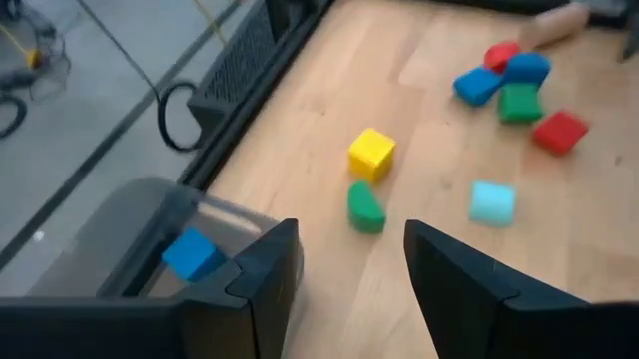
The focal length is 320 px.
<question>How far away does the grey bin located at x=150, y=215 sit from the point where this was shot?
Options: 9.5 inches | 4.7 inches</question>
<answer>9.5 inches</answer>
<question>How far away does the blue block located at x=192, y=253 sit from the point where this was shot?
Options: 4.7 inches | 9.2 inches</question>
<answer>9.2 inches</answer>
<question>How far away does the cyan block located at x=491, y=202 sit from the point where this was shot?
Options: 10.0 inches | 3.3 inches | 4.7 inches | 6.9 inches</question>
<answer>10.0 inches</answer>
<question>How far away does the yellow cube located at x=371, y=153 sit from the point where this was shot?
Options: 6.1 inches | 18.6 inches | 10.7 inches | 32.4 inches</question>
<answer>10.7 inches</answer>
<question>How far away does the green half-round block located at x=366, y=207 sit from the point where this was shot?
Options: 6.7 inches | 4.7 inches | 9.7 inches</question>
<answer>9.7 inches</answer>
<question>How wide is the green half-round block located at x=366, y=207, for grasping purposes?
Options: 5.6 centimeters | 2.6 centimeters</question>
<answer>2.6 centimeters</answer>
